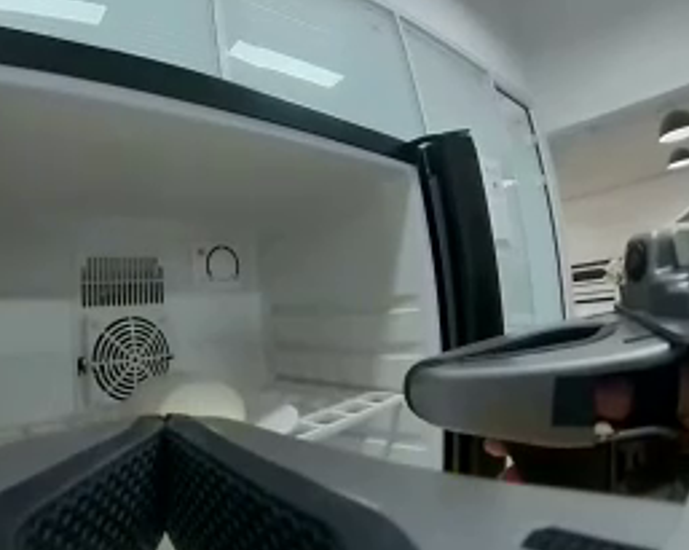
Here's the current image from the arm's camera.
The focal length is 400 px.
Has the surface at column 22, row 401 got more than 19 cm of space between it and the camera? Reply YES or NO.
YES.
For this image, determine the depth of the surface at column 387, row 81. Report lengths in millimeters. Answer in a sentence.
The estimated depth of the surface at column 387, row 81 from the camera is 1675 mm.
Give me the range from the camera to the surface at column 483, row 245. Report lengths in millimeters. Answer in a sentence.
Measured from the camera, the surface at column 483, row 245 is 367 mm away.
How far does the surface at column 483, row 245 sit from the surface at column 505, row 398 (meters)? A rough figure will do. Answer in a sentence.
The actual distance between the surface at column 505, row 398 and the surface at column 483, row 245 is close to 0.23 m.
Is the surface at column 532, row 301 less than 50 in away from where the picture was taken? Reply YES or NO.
NO.
